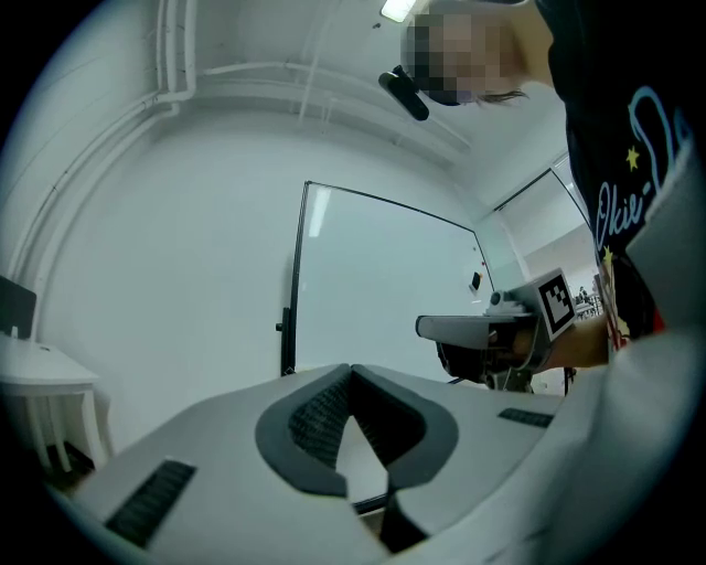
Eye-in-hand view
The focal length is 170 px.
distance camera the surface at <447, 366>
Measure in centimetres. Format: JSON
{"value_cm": 18.3}
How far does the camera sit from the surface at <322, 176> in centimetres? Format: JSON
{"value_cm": 111.7}
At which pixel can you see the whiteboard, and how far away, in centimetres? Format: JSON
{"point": [380, 280], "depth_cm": 60.1}
